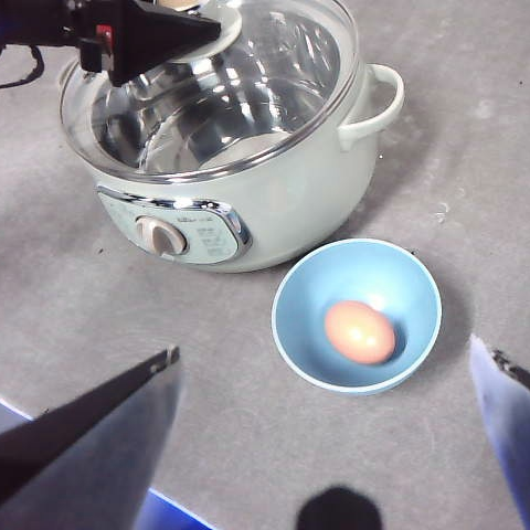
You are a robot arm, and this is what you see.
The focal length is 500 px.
(1) Which direction, left or right, aligns the end effector with the egg at (358,332)?
Solution: Right.
(2) Which direction, left or right, aligns the end effector with the lid at (290,77)?
Solution: Left.
(3) Which direction, left or right, aligns the end effector with the steamer at (290,211)?
Solution: Left.
(4) Which direction, left or right, aligns the end effector with the plate at (301,332)?
Solution: Left.
